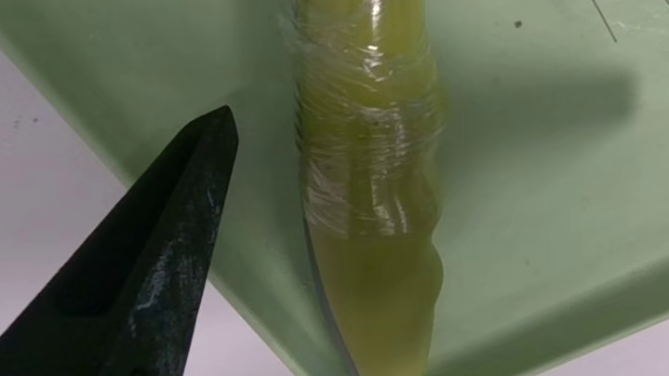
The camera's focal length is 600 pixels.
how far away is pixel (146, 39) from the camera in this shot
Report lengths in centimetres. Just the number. 13.0
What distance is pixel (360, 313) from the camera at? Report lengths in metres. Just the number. 0.130
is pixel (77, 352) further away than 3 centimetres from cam yes
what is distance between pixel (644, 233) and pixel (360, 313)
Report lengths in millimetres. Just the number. 78
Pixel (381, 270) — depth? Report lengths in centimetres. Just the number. 12.4
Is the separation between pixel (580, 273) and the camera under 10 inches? yes
